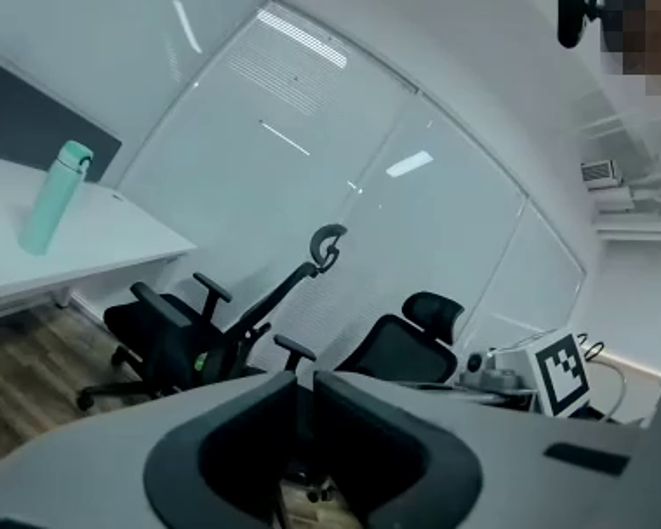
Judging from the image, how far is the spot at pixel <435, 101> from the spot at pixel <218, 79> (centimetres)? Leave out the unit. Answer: 142
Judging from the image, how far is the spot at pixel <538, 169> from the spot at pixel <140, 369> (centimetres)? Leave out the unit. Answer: 309
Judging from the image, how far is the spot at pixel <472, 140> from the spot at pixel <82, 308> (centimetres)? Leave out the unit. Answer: 283
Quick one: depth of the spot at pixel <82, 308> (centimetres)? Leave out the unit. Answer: 121
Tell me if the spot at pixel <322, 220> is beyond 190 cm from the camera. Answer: No
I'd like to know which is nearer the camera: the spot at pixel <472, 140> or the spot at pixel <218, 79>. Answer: spot at pixel <218, 79>
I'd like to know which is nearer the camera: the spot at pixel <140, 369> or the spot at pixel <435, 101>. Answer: spot at pixel <140, 369>
